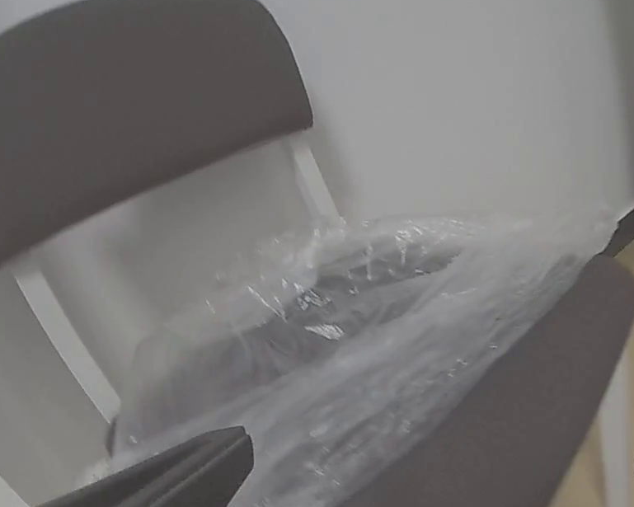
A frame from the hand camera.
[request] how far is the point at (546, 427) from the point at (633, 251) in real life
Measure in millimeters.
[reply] Approximately 1051 millimeters.
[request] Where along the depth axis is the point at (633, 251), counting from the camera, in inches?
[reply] Around 37.2 inches.
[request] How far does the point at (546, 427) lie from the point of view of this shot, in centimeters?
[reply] Looks like 19.5 centimeters.
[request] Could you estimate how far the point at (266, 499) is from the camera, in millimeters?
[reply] 191 millimeters or so.
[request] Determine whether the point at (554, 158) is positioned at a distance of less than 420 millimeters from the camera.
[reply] No
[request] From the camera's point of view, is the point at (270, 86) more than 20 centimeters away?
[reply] Yes
